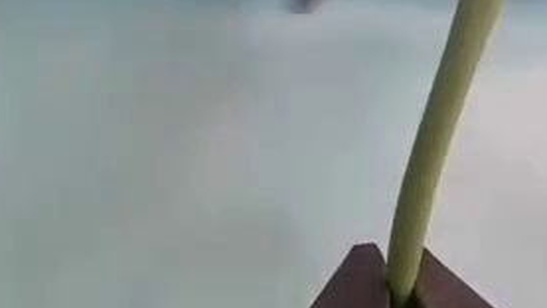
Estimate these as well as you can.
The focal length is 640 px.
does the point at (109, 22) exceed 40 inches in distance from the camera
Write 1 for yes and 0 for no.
0
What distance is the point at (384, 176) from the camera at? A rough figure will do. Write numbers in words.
seventeen inches
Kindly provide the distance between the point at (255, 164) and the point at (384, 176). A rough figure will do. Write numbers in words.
four inches
